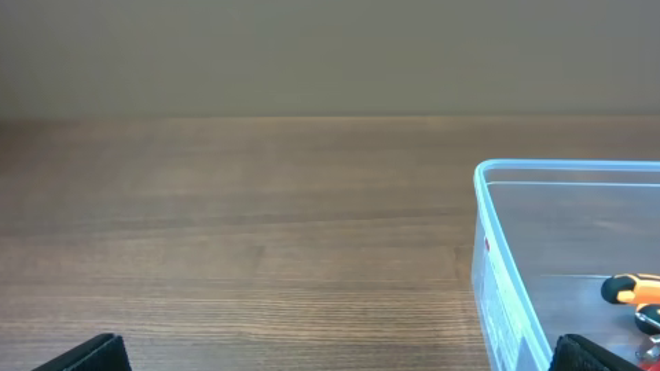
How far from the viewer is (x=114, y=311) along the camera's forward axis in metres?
0.33

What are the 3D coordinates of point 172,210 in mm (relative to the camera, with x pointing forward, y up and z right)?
(440, -25, -154)

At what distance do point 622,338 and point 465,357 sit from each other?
109mm

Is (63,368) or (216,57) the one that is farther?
(216,57)

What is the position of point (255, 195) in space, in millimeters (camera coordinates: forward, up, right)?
(459, -11, -76)

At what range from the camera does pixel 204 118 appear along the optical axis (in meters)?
0.63

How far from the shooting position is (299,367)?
284mm

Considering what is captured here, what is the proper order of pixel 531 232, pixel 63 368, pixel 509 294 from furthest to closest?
pixel 531 232
pixel 509 294
pixel 63 368

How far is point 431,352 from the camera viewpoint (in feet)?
0.95

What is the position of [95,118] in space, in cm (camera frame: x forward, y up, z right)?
(64.8, 9.5, -33.5)

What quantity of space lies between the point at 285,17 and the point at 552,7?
331 mm

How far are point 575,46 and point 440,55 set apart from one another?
172mm

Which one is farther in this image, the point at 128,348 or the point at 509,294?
the point at 128,348

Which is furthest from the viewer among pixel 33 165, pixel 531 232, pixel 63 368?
pixel 33 165

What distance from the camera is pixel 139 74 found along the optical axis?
0.62 m

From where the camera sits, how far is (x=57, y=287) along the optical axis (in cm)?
35.6

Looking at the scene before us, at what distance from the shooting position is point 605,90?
59.5 cm

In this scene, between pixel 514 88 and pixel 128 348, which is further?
pixel 514 88

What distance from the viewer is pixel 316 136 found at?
570 millimetres

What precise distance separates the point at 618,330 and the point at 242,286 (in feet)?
0.89

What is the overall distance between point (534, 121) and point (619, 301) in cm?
35.1

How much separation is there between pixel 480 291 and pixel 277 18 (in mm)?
427

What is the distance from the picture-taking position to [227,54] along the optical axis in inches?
23.50
